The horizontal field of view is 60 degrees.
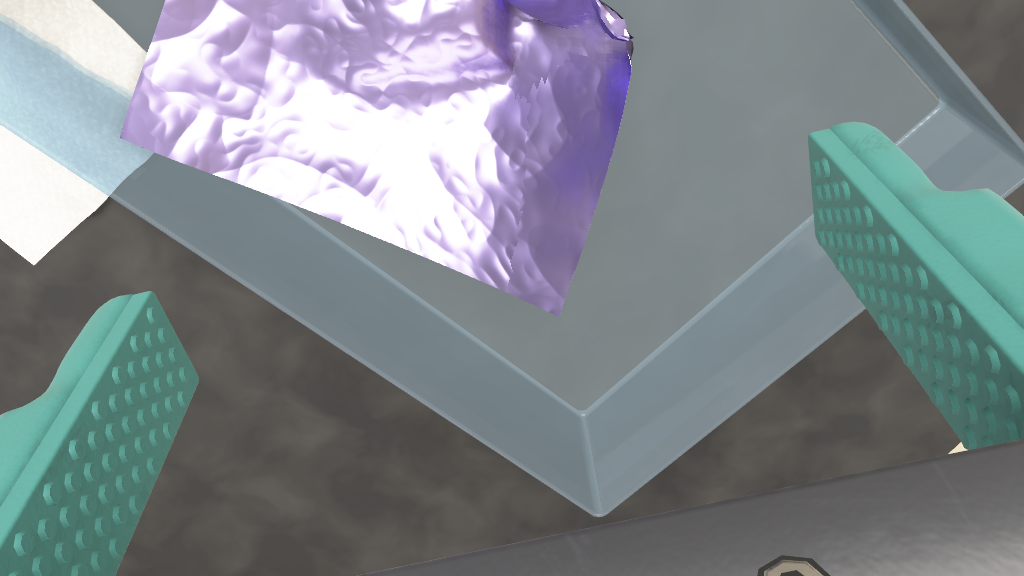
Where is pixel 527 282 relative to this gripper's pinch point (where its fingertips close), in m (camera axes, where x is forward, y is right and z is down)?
(0.283, 0.012, 0.002)

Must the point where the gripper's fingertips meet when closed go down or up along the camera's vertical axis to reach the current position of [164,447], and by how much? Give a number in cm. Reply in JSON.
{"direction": "down", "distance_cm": 3.0}

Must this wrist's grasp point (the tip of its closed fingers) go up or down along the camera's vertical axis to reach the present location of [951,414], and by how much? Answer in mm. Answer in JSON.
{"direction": "down", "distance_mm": 20}

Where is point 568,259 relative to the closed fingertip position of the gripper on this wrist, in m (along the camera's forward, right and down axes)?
(0.271, 0.031, -0.009)

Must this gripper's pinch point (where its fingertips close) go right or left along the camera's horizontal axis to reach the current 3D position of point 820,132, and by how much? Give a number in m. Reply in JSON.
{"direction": "right", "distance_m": 0.053}

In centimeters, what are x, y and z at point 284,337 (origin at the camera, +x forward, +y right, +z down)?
(53.2, -13.5, 2.9)

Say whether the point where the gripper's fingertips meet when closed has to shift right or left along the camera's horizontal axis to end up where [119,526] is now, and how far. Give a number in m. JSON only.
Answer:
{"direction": "left", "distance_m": 0.051}

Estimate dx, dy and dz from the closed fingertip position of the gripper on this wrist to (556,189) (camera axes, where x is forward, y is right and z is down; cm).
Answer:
(27.9, 2.6, -4.3)

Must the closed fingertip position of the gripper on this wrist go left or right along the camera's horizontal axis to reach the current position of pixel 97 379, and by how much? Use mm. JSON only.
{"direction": "left", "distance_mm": 56}

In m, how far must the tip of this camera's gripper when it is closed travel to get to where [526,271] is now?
0.285

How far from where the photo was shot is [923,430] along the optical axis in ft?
1.934

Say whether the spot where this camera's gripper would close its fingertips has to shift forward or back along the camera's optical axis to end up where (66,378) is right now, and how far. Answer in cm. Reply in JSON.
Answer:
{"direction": "back", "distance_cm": 2.1}

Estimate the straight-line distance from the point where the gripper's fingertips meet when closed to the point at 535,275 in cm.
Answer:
28.2

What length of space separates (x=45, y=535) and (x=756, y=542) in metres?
0.090

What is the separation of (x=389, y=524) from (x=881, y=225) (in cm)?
54.0

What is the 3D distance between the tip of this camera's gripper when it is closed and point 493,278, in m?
0.293

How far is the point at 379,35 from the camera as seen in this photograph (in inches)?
16.87

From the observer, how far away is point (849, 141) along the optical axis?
13.5cm

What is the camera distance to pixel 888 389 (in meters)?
0.571

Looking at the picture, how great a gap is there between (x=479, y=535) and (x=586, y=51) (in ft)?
1.149
